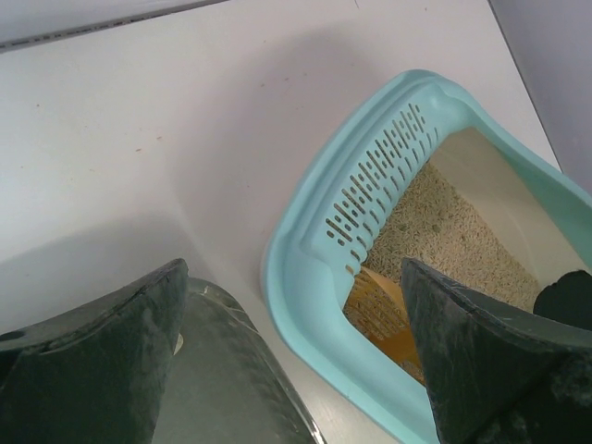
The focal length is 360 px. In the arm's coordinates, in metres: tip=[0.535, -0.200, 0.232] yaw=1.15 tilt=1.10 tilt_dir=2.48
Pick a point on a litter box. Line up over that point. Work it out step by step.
Litter box: at (369, 198)
Spot straight below the gripper: (201, 278)
Offset right in the image: about 0.118 m
Offset up in the image: about 0.065 m
Image right, in the arm's axes = (cos(yaw), sin(yaw)) = (cos(1.15), sin(1.15)) = (0.408, 0.913)
Image up, in the arm's axes = (-sin(yaw), cos(yaw)) = (-0.913, 0.408)
Move = offset right * image right + offset up * image up = 0.118 * (0.408, 0.913) + 0.065 * (-0.913, 0.408) = (-0.011, 0.134) m
Target = tip + move = (0.535, -0.200) + (-0.011, 0.134) = (0.524, -0.066) m
Length of the move = sqrt((-0.011)^2 + 0.134^2) = 0.134 m
Lined up already (within 0.02 m)? 0.134 >= 0.02, so no
